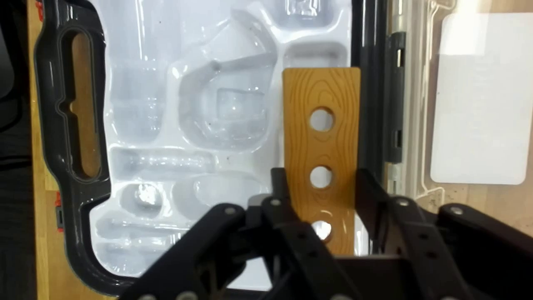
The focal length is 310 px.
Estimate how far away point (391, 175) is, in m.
0.20
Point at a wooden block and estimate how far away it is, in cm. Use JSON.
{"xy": [319, 88], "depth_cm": 15.6}
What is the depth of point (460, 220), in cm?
11.2
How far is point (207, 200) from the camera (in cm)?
20.4
